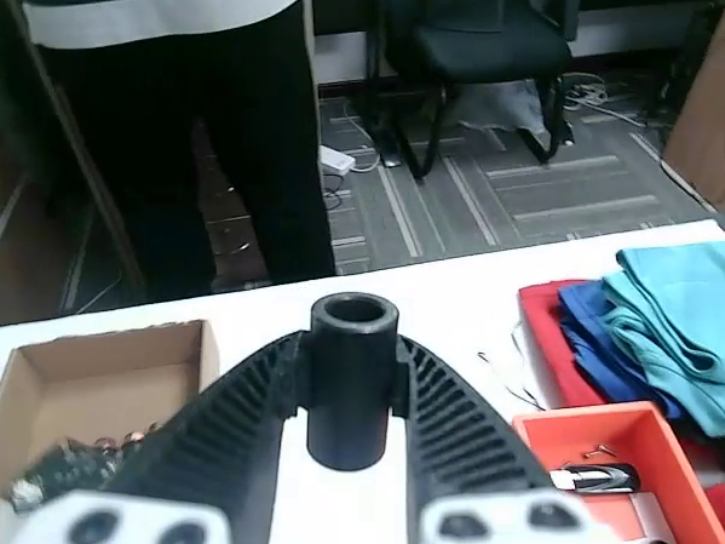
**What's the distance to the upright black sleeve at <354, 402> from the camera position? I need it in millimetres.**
about 137 mm

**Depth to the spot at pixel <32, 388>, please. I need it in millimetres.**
about 439 mm

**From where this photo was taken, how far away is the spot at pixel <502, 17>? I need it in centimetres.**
about 161.9 cm

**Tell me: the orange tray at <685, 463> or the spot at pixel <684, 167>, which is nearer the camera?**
the orange tray at <685, 463>

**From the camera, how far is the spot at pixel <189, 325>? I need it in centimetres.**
about 43.9 cm

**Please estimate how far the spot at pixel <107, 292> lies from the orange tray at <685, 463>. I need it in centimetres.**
about 147.1 cm

